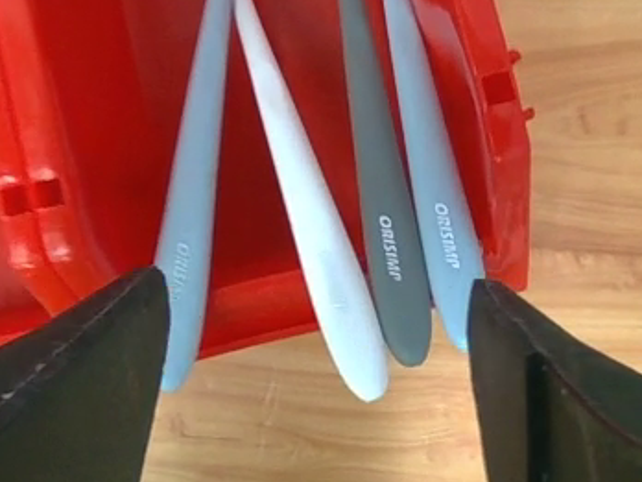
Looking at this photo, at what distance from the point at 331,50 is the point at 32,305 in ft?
0.442

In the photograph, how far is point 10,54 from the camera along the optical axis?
19.4 cm

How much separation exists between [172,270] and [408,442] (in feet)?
0.348

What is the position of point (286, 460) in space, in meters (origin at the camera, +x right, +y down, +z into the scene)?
(-0.011, 0.075, 0.277)

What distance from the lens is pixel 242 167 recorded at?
0.268 meters

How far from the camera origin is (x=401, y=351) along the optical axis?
0.697 ft

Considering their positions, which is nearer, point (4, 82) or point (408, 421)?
point (4, 82)

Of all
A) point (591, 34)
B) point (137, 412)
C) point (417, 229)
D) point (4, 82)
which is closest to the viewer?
point (137, 412)

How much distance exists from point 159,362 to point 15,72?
0.305 ft

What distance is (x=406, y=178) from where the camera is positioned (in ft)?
0.734

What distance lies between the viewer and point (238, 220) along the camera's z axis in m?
0.269

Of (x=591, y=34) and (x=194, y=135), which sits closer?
(x=194, y=135)

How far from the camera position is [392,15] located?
234mm

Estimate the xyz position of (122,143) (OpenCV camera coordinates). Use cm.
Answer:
(-6.0, -3.0, 23.9)

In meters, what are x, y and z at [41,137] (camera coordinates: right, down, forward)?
(-0.068, -0.025, 0.194)

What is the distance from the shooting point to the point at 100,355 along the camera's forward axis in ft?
0.358

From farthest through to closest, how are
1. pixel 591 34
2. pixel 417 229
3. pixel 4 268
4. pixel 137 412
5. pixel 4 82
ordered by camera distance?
pixel 4 268
pixel 591 34
pixel 417 229
pixel 4 82
pixel 137 412

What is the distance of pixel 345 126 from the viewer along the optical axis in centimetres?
26.4

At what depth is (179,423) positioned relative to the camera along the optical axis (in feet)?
0.918

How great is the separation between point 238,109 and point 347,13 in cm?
5.5

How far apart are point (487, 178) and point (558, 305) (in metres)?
0.088

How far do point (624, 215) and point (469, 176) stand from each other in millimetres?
79

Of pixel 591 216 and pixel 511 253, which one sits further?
pixel 591 216
